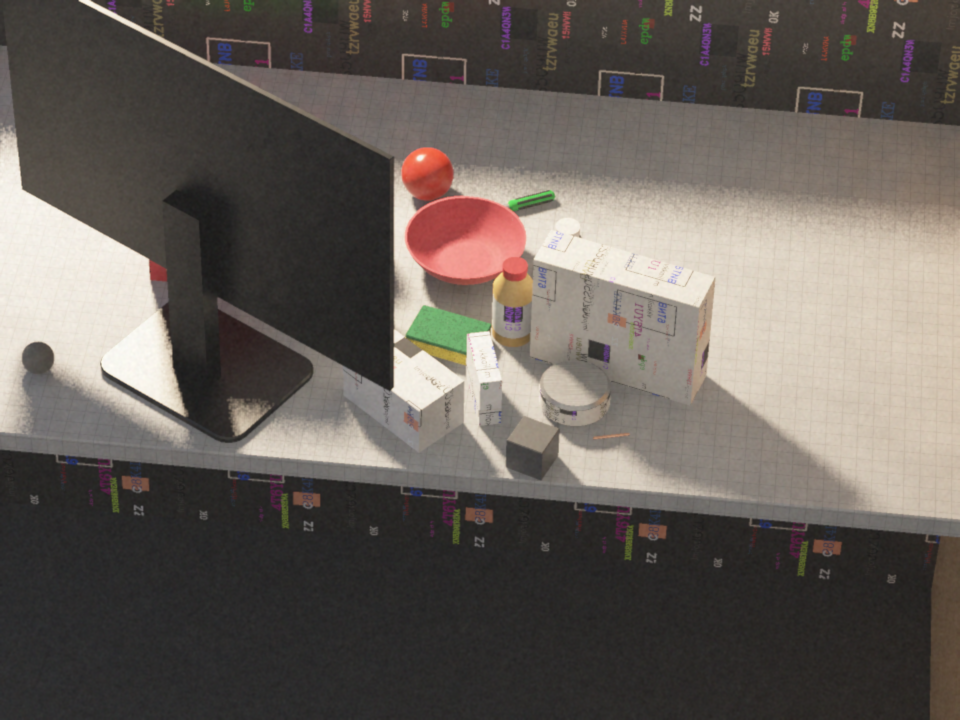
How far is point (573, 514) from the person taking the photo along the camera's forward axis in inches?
195.63

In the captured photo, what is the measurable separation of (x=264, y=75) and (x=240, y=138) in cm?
73.1

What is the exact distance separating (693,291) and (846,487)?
29.1 centimetres

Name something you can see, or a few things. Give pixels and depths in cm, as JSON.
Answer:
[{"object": "bottle", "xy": [512, 304], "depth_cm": 400.7}, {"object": "block", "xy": [532, 448], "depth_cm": 386.9}]

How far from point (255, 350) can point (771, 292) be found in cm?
64.7

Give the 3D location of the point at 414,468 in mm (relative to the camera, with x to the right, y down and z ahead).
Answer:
(-77, 127, 3908)

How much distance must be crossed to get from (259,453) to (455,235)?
0.44 metres

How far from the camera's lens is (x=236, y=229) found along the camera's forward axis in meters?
3.81

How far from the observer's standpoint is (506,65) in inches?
172.54

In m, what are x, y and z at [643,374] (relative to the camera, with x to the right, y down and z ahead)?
(0.196, 0.017, 3.985)

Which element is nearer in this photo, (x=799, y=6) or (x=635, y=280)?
(x=635, y=280)

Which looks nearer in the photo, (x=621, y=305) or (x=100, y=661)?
(x=621, y=305)

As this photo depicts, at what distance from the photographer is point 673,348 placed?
3.94 metres

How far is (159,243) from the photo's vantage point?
3.92 metres

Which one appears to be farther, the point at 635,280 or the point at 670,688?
the point at 670,688

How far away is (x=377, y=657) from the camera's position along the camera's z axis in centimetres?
487.9

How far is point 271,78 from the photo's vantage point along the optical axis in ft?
14.48

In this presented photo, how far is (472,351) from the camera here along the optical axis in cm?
394.6
